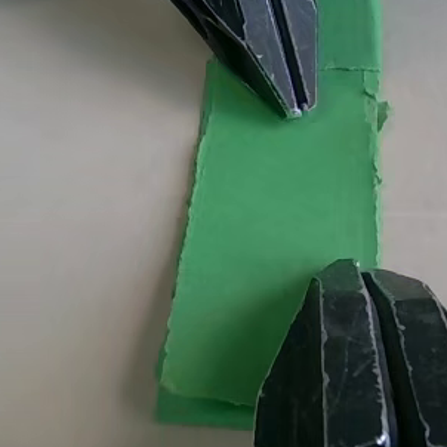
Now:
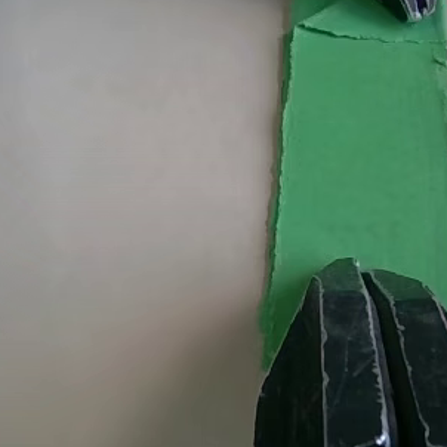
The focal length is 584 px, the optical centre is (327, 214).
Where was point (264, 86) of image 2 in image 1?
[183, 117]
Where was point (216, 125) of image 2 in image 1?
[130, 156]
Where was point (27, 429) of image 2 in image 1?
out of view
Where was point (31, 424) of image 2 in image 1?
out of view
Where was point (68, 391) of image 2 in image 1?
out of view
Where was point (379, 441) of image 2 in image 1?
on the gripper
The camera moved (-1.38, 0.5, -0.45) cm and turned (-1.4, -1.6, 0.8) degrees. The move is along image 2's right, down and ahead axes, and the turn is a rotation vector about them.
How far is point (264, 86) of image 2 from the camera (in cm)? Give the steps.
Same point in image 1: (183, 117)
Lens distortion: small
With the camera's turn undone = (183, 117) rotated by (1.4, 1.6, -0.8) degrees = (198, 105)
Disparity in x = 198 - 264 = -66 px
Pixels from centre = 198 - 327 = -129 px
Depth = (focal length * move right - pixels from centre * move ahead) / disparity = (584 * (-1.38) - (-129) * (-0.45)) / (-66) = (-805.92 - 58.05) / (-66) = -863.97 / (-66) = 13.1 cm
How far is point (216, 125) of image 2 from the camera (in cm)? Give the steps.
Same point in image 1: (130, 156)
Lens distortion: small
With the camera's turn undone = (130, 156) rotated by (1.4, 1.6, -0.8) degrees = (147, 145)
Disparity in x = 147 - 216 = -69 px
Pixels from centre = 147 - 327 = -180 px
Depth = (focal length * move right - pixels from centre * move ahead) / disparity = (584 * (-1.38) - (-180) * (-0.45)) / (-69) = (-805.92 - 81) / (-69) = -886.92 / (-69) = 12.9 cm
